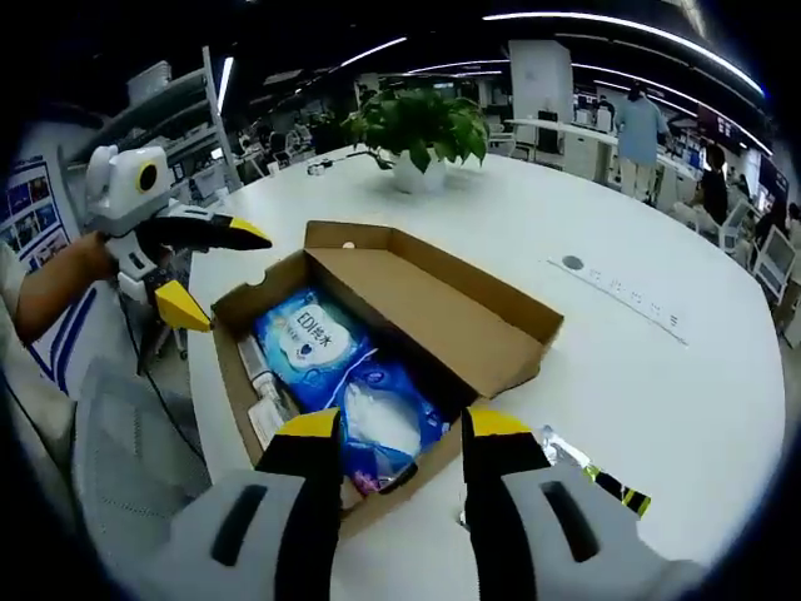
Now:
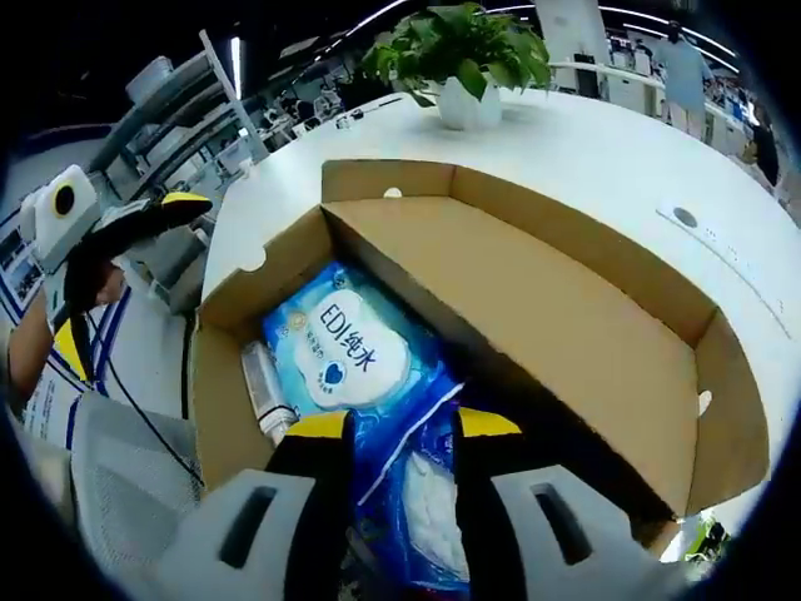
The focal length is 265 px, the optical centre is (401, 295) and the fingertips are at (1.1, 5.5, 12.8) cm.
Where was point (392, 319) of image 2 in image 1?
[342, 320]
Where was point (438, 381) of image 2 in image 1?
[365, 349]
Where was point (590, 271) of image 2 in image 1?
[474, 301]
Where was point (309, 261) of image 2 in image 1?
[290, 284]
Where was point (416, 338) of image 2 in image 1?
[355, 329]
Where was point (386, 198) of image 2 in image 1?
[344, 248]
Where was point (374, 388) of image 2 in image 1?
[330, 355]
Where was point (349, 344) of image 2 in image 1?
[316, 333]
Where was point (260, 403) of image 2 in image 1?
[253, 370]
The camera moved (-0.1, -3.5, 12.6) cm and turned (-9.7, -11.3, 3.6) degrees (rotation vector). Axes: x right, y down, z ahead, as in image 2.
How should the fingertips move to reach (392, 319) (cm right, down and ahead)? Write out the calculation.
In image 1: (342, 320)
Lens distortion: small
Without the rotation = (342, 320) rotated by (9.7, 11.3, -3.6) degrees = (396, 277)
Disparity in y = 277 - 319 = -42 px
Pixels from centre = 277 - 295 = -18 px
Depth = (focal length × move down - pixels from centre × move ahead) / disparity = (265 × (-3.5) - (-18) × 12.6) / (-42) = (-927.5 - (-226.8)) / (-42) = -700.7 / (-42) = 16.7 cm
Right of the camera = (x - centre x) × depth / focal length = (392 - 401) × 16.7 / 265 = -0.6 cm
Down from the camera = (y - centre y) × depth / focal length = (319 - 295) × 16.7 / 265 = 1.5 cm
From the fingertips = (right, down, depth) - fingertips = (-0.6, 1.5, 16.7) - (1.1, 5.5, 12.8) = (-1.7, -4.0, 3.9) cm
Between the fingers? no
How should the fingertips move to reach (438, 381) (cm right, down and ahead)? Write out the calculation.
In image 1: (365, 349)
Lens distortion: small
Without the rotation = (365, 349) rotated by (9.7, 11.3, -3.6) degrees = (420, 304)
Disparity in y = 304 - 381 = -77 px
Pixels from centre = 304 - 295 = 9 px
Depth = (focal length × move down - pixels from centre × move ahead) / disparity = (265 × (-3.5) - 9 × 12.6) / (-77) = (-927.5 - 113.4) / (-77) = -1040.9 / (-77) = 13.5 cm
Right of the camera ≈ 1.9 cm
Down from the camera ≈ 4.6 cm
From the fingertips = (right, down, depth) - fingertips = (1.9, 4.6, 13.5) - (1.1, 5.5, 12.8) = (0.8, -0.9, 0.7) cm
Between the fingers? maybe
